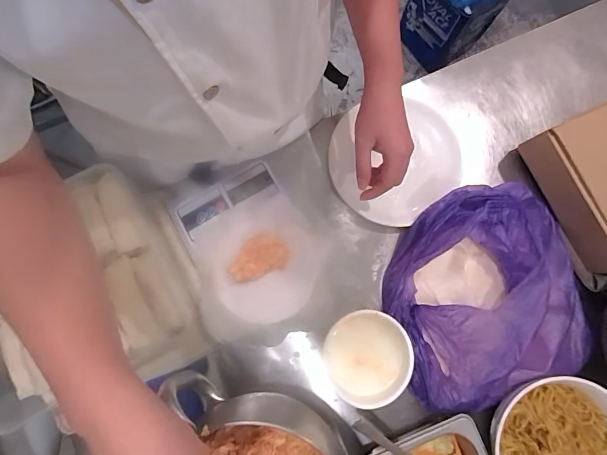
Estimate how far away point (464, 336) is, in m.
0.472
